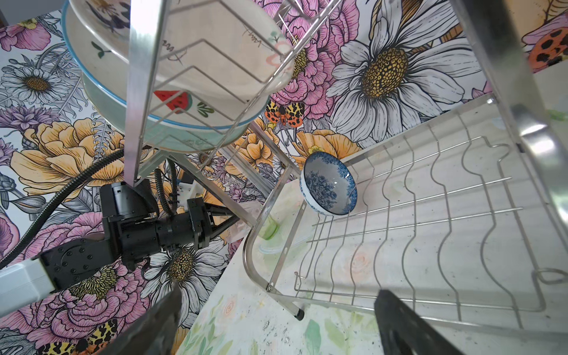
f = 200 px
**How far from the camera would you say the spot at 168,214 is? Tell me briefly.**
The spot at 168,214 is at a depth of 0.366 m.

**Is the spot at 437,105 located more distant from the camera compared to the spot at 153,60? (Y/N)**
Y.

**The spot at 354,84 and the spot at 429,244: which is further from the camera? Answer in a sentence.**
Comparing the spot at 429,244 and the spot at 354,84, the more distant object is the spot at 354,84.

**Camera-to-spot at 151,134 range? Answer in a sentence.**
The distance from the camera to the spot at 151,134 comes out to 0.193 m.

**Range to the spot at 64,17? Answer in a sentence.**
The picture puts the spot at 64,17 at a depth of 0.173 m.

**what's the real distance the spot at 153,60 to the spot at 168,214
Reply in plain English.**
Straight-line distance, the spot at 153,60 to the spot at 168,214: 0.322 m.

